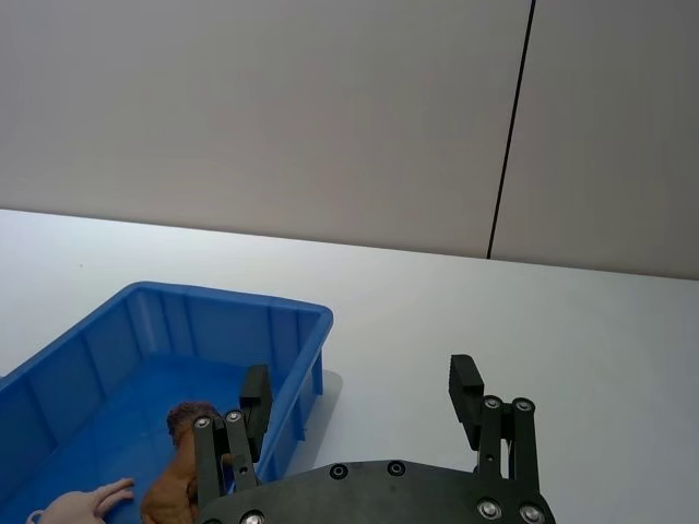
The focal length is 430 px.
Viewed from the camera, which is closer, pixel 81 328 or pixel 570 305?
pixel 81 328

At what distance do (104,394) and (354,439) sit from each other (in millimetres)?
195

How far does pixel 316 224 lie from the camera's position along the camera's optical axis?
60.0 cm

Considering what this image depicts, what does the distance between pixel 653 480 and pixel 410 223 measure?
36.8 cm

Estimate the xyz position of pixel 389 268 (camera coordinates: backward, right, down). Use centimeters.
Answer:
(-53.9, 5.2, 0.7)

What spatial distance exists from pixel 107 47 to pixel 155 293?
38.0cm

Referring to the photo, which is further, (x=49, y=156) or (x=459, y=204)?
(x=49, y=156)

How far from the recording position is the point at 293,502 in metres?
0.096

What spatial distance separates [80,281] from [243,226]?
21.7cm

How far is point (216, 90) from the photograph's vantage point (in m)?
0.542

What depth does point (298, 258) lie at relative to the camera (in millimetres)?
559

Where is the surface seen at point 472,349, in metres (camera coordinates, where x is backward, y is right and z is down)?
(-0.405, 0.117, 0.082)

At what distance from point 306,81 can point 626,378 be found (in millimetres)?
457

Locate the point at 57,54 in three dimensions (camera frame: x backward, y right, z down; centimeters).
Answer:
(-55.5, -37.9, -27.2)

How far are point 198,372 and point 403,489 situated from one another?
30.5 cm

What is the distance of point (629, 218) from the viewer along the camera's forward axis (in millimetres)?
507

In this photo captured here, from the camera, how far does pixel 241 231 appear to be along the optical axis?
0.628 m

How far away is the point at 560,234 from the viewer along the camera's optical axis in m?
0.535

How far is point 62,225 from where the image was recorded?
0.629 meters

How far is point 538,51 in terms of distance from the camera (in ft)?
1.485

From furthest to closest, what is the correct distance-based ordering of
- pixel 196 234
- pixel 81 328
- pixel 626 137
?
1. pixel 196 234
2. pixel 626 137
3. pixel 81 328

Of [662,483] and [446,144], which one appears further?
[446,144]

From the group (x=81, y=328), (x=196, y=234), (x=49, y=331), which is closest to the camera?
(x=81, y=328)
